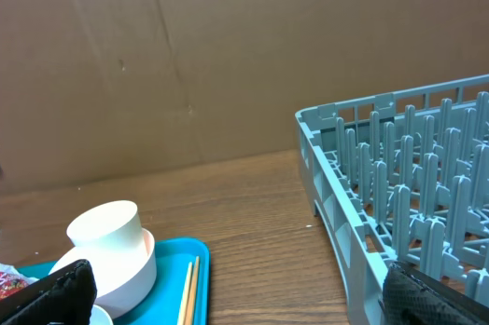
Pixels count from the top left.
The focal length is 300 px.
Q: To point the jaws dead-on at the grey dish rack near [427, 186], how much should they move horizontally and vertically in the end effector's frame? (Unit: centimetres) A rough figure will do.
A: Move the gripper 21cm to the right and 9cm down.
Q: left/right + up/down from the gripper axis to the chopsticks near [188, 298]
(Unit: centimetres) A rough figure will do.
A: To center the chopsticks near [188, 298] on the tool axis, the gripper moves 5cm to the left and 18cm down.
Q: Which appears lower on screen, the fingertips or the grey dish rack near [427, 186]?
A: In the photo, the fingertips appear lower than the grey dish rack near [427, 186].
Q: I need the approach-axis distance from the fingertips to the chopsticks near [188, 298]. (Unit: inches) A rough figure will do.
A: Looks like 6in.
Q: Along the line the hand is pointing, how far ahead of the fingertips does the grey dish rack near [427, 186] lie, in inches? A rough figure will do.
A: 9in or so.
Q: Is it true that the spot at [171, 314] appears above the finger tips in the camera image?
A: No.
